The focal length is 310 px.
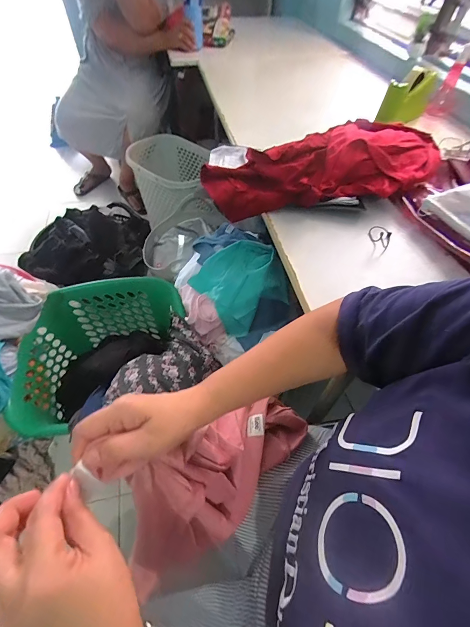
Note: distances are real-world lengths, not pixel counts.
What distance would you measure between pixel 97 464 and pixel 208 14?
1.705 meters

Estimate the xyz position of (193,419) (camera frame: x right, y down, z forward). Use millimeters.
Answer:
(-40, 103, 299)

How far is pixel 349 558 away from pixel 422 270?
1.481 feet

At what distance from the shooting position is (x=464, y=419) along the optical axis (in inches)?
8.24

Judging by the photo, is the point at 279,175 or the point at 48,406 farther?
the point at 48,406

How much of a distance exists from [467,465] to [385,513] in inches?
2.63

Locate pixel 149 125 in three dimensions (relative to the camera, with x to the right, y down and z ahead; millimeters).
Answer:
(-372, -815, 1332)

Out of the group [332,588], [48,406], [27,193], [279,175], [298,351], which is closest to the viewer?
[332,588]

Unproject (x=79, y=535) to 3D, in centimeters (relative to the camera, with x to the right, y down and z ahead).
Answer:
(-11.8, 16.9, 23.4)

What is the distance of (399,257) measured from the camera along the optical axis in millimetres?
540

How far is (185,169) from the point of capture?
146.4 centimetres

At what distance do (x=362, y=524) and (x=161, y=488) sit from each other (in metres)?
0.194

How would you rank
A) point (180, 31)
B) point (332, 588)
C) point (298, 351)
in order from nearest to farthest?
point (332, 588) → point (298, 351) → point (180, 31)

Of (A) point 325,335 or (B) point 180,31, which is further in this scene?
(B) point 180,31

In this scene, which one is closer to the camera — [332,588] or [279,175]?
[332,588]

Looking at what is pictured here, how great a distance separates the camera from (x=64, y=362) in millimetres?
870

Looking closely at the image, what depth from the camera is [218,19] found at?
1.251m

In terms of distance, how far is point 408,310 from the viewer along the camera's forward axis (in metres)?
0.303

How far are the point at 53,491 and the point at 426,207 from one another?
702mm

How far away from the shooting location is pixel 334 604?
20.8 centimetres

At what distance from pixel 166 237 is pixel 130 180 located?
2.102 feet

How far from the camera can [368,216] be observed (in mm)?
593

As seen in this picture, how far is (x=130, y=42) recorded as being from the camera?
50.90 inches
